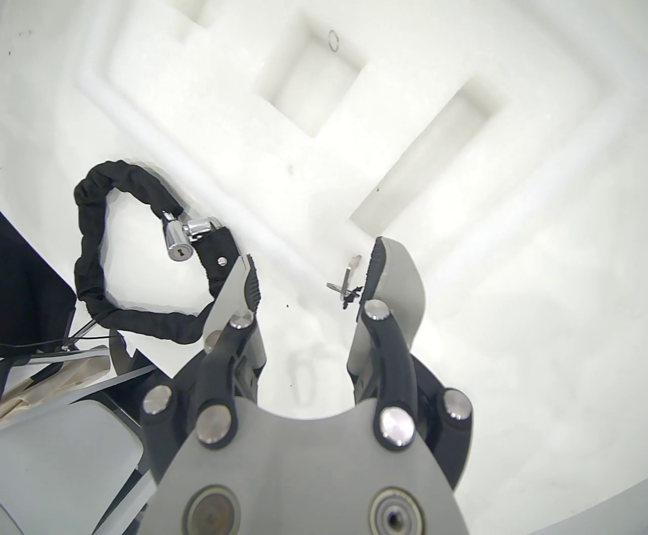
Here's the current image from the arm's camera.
- How far back from the lens is pixel (x=335, y=75)?
A. 5.4 inches
B. 17.3 inches
C. 9.7 inches
- A
- How far back from the lens is pixel (x=79, y=474)?
A. 11.1 inches
B. 5.6 inches
C. 2.9 inches
D. 21.9 inches
- A
- How far back from the lens is pixel (x=512, y=209)?
A. 4.9 inches
B. 9.7 inches
- A
- How far back from the lens is pixel (x=508, y=274)?
A. 6.5 inches
B. 1.9 inches
C. 1.0 inches
D. 3.5 inches
- A
